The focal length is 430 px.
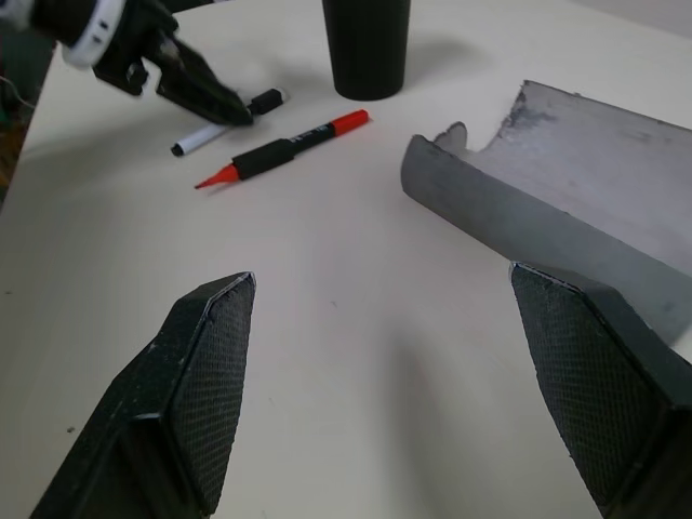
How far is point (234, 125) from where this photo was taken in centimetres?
32.5

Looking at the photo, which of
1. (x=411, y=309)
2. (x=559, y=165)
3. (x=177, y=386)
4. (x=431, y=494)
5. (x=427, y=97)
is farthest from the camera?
(x=427, y=97)

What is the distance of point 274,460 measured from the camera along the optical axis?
0.495 ft

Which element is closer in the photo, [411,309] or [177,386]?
[177,386]

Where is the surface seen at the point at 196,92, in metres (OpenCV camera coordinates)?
(-0.101, -0.116, 0.296)

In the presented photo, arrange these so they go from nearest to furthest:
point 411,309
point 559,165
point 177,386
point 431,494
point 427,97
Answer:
1. point 177,386
2. point 431,494
3. point 411,309
4. point 559,165
5. point 427,97

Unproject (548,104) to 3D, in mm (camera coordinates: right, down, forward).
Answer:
(137, -101, 279)

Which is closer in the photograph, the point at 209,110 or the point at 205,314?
the point at 205,314

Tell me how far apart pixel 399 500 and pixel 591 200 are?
7.56 inches

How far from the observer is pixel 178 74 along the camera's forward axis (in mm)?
285

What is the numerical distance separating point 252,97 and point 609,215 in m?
0.266

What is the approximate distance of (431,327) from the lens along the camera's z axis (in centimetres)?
18.6

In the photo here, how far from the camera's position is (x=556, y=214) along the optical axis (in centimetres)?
19.0

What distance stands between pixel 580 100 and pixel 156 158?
0.288 meters

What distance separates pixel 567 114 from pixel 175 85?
261 millimetres

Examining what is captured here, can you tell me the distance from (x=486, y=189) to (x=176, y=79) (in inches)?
8.53

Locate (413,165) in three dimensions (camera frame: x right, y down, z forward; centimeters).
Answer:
(4.0, -5.1, 23.6)

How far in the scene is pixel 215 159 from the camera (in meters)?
0.302

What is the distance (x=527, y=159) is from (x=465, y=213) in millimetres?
81

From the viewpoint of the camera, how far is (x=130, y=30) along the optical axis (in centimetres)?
26.1

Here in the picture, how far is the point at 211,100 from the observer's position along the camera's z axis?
0.302 meters

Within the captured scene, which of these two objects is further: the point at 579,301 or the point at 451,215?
the point at 451,215

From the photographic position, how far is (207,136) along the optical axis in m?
0.317
